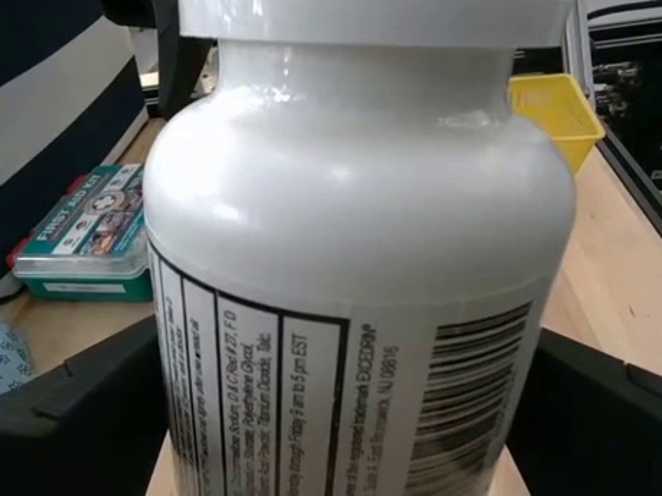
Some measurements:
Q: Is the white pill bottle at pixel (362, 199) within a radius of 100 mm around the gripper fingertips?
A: yes
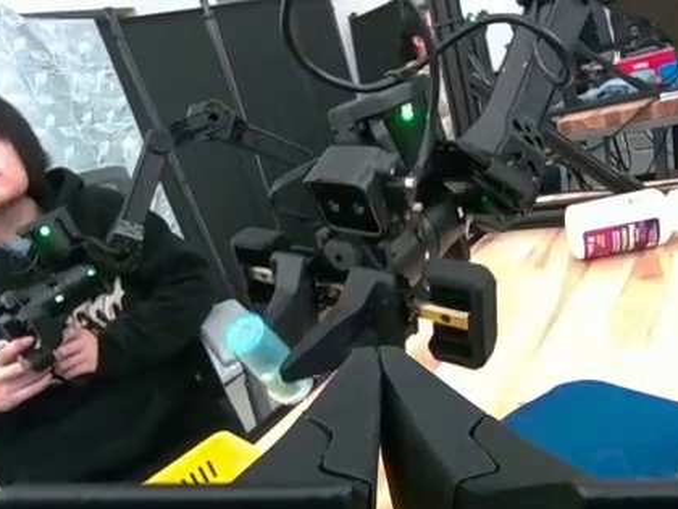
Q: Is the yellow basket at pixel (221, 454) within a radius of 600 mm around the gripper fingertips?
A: yes
